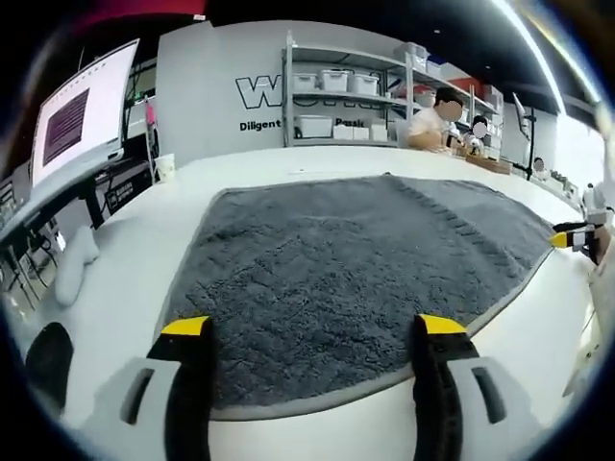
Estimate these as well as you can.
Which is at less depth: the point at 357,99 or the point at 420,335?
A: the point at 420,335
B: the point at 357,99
A
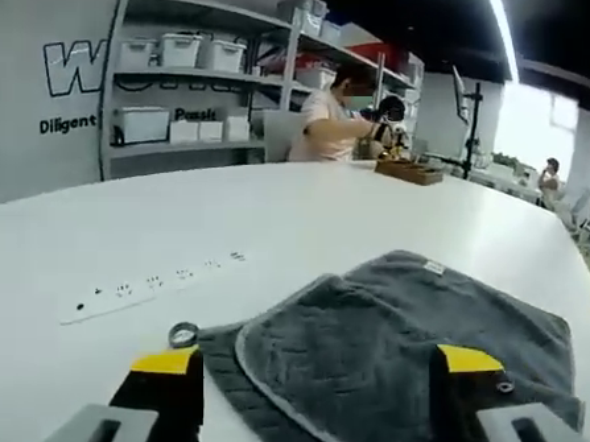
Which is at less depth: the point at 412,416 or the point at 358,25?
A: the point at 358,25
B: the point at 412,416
B
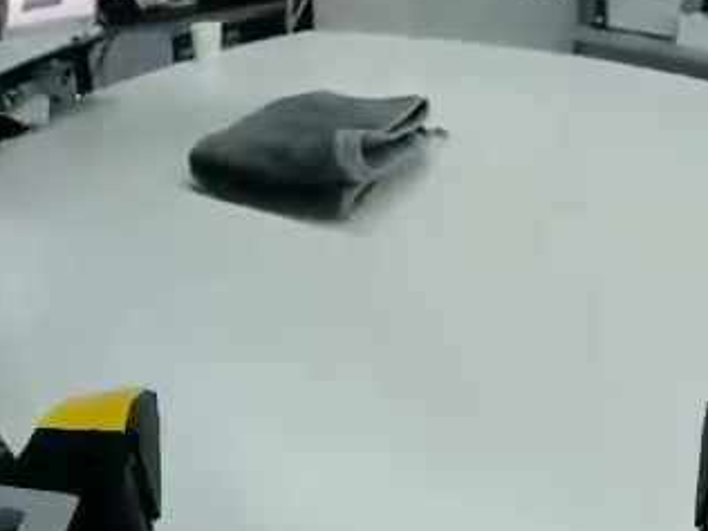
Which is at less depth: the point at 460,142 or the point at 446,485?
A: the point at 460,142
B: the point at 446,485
B
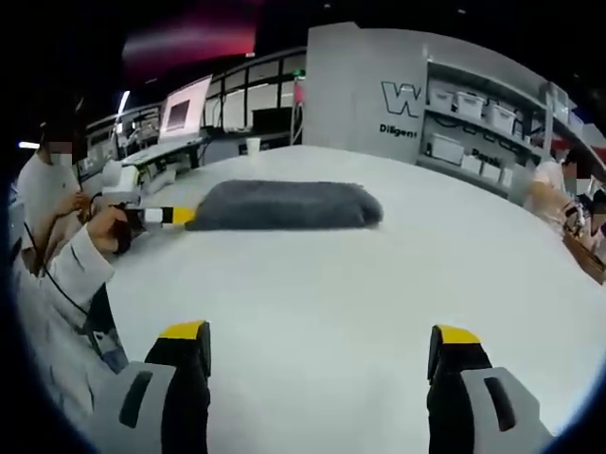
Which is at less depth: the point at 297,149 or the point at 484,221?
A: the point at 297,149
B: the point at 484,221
B
